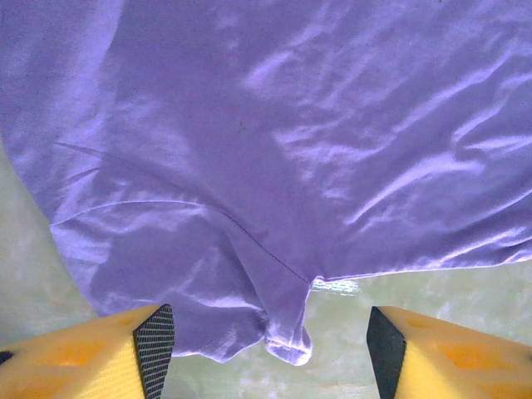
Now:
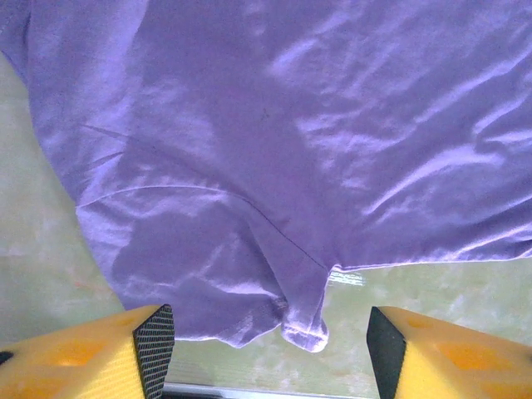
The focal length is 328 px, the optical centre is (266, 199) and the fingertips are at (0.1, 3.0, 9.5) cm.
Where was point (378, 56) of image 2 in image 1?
[354, 67]
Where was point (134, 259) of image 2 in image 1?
[113, 276]
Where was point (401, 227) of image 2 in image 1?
[384, 236]
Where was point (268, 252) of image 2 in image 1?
[248, 265]
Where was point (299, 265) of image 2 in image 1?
[279, 278]
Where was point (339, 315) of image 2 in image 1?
[325, 325]
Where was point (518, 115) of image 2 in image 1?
[496, 123]
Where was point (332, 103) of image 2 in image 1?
[310, 114]
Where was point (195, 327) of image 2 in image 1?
[177, 343]
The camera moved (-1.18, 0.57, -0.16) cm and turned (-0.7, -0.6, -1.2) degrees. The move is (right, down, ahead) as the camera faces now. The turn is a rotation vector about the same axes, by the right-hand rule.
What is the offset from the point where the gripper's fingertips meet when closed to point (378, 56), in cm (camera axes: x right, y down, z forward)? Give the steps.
Same point in image 1: (354, 67)
Lens distortion: small
Without the rotation = (354, 67) rotated by (0.7, 0.6, 1.2) degrees = (361, 64)
Parallax in x = 361 − 378 = -17 px
Pixels from centre = 361 − 266 = 95 px
Depth = (focal length × move right − pixels from centre × move ahead) / parallax = (328 × (-1.18) − 95 × (-0.16)) / (-17) = (-387.04 − (-15.2)) / (-17) = -371.84 / (-17) = 21.9 cm
Right of the camera = (x − centre x) × depth / focal length = (378 − 266) × 21.9 / 328 = 7.5 cm
Down from the camera = (y − centre y) × depth / focal length = (56 − 199) × 21.9 / 328 = -9.5 cm
Offset = (right, down, depth) − fingertips = (7.5, -9.5, 21.9) − (0.1, 3.0, 9.5) = (7.4, -12.5, 12.4) cm
If I closed now, would that point be between the fingertips? no
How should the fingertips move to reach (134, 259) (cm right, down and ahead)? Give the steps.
Same point in image 1: (113, 276)
Lens distortion: small
Without the rotation = (113, 276) rotated by (0.7, 0.6, 1.2) degrees = (116, 268)
Parallax in x = 116 − 134 = -18 px
Pixels from centre = 116 − 266 = -150 px
Depth = (focal length × move right − pixels from centre × move ahead) / parallax = (328 × (-1.18) − (-150) × (-0.16)) / (-18) = (-387.04 − 24) / (-18) = -411.04 / (-18) = 22.8 cm
Right of the camera = (x − centre x) × depth / focal length = (134 − 266) × 22.8 / 328 = -9.2 cm
Down from the camera = (y − centre y) × depth / focal length = (259 − 199) × 22.8 / 328 = 4.2 cm
Offset = (right, down, depth) − fingertips = (-9.2, 4.2, 22.8) − (0.1, 3.0, 9.5) = (-9.3, 1.2, 13.3) cm
If I closed now, would that point be between the fingertips? no
